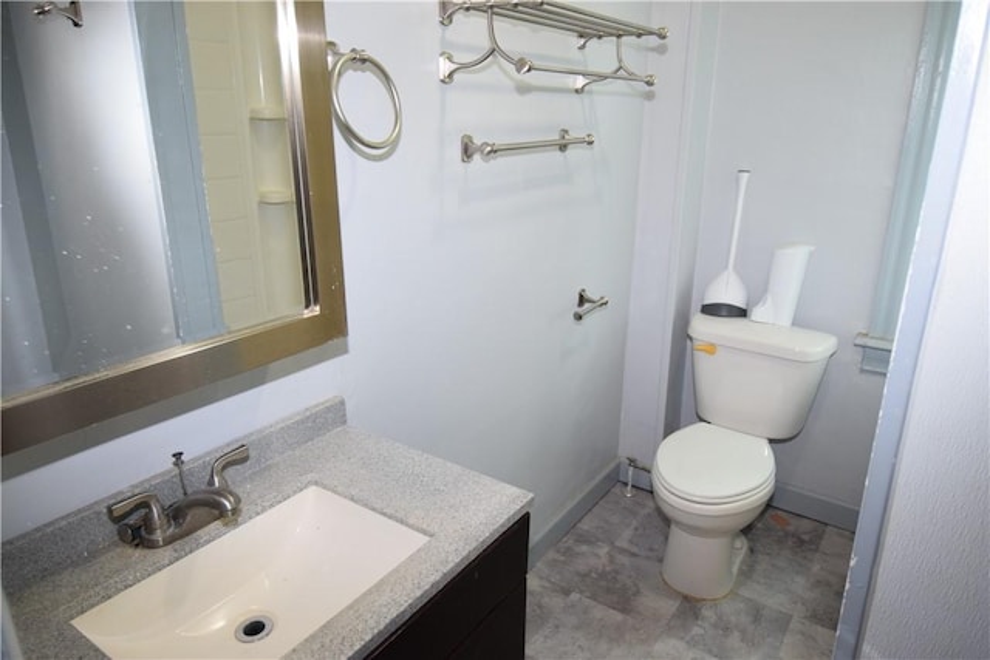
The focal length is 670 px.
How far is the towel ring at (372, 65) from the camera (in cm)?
124.9
